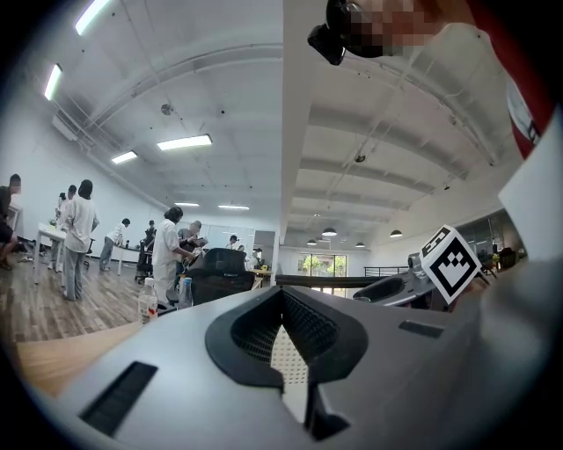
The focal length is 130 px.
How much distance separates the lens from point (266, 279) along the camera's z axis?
473.1cm

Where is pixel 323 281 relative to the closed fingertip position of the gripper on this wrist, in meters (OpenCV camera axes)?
(0.318, 0.395, 0.822)

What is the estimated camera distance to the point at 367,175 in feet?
10.921

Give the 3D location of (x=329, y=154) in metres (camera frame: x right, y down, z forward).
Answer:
(1.248, -1.746, 3.039)

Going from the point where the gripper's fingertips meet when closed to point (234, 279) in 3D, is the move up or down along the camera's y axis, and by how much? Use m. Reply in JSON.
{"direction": "down", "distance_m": 0.327}

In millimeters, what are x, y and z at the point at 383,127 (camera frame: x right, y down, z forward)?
(2085, -1915, 1917)

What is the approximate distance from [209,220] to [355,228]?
23.076ft

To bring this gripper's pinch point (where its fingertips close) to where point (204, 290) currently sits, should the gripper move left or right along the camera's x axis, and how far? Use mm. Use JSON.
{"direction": "left", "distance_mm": 473}

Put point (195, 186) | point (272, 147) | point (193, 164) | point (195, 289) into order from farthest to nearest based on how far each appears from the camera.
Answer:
1. point (195, 186)
2. point (193, 164)
3. point (272, 147)
4. point (195, 289)

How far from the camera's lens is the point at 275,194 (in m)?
5.152

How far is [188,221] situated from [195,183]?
1.890m

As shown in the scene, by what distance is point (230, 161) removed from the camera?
3.447 metres

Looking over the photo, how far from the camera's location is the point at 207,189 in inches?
193.60

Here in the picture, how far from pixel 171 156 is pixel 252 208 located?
11.955ft

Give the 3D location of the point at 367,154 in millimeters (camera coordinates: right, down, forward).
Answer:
(2122, -1677, 2687)

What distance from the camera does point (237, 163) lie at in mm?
3520

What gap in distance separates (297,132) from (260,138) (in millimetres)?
2136

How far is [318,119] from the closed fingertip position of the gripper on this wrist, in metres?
2.848

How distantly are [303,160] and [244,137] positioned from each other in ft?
5.315

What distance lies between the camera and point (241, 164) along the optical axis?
141.28 inches

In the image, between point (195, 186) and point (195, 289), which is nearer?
point (195, 289)

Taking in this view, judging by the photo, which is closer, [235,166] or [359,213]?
[235,166]

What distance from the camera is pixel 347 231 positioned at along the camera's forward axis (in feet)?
20.965

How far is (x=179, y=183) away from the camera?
14.721ft

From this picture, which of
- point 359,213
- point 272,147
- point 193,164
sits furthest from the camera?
point 359,213

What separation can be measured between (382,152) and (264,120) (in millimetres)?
2896

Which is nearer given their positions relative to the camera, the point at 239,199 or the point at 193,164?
the point at 193,164
